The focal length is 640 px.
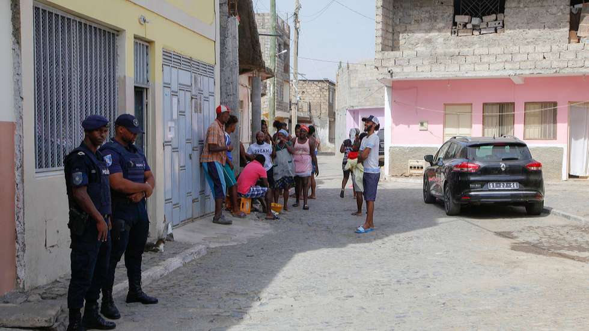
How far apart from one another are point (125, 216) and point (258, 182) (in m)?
6.92

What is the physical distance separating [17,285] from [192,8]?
6.53 metres

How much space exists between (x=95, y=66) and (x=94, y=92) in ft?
1.08

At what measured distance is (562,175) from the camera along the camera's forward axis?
2083cm

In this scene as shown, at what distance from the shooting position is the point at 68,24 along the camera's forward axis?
7109mm

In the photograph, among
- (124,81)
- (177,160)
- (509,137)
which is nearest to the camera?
(124,81)

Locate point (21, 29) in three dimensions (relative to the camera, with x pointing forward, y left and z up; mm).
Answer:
(6004, 2551, 1271)

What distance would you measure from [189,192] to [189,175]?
30cm

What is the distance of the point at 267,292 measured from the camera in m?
6.66

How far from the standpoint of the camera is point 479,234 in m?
10.5

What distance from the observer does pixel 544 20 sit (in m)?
21.9

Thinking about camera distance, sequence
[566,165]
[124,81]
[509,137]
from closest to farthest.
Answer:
[124,81] → [509,137] → [566,165]

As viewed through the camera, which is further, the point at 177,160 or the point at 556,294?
the point at 177,160

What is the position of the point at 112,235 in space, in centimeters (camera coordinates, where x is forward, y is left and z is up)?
(552, 156, -61)

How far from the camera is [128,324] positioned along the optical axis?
552cm

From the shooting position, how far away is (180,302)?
20.6 ft

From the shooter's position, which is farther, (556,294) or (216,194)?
(216,194)

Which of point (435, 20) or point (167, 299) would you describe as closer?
point (167, 299)

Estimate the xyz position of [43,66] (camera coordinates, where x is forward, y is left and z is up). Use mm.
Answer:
(6566, 2569, 1009)

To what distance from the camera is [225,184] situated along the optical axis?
11227 millimetres

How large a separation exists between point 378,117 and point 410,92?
19.0 metres

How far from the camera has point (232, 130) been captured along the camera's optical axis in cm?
1172

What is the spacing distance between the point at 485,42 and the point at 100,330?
66.0 ft
